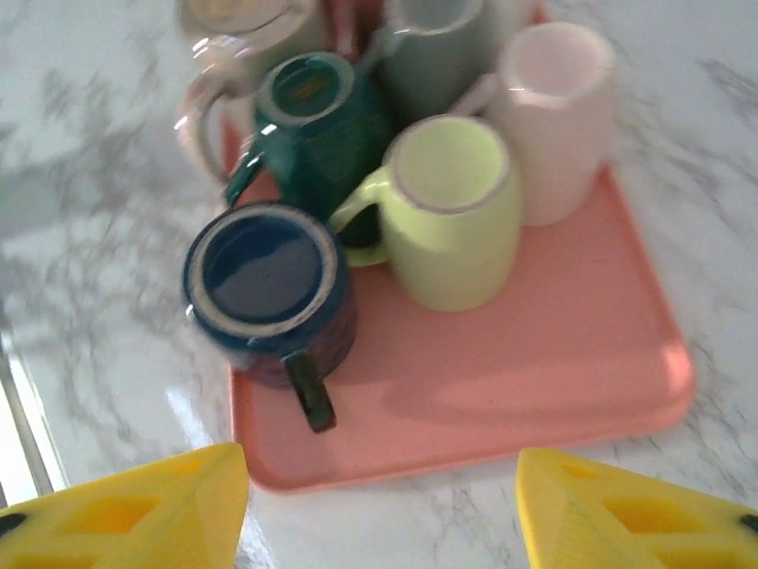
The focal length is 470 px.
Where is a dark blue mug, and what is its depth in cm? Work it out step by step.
Position in the image: (267, 289)
Opposite edges: (236, 367), (337, 243)
Size in the image = sqrt((337 - 236)**2 + (367 - 243)**2) = 160 px
True size ~ 8.3 cm
Depth = focal length * true size / size in the image = 470 * 8.3 / 160 = 24.4 cm
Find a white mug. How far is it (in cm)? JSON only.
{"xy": [546, 97], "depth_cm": 22.6}
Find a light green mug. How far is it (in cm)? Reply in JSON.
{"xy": [445, 189], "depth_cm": 21.5}
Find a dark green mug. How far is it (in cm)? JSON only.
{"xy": [325, 130], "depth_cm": 23.2}
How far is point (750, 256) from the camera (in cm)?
28.8
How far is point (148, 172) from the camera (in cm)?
38.1
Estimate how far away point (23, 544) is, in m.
0.058
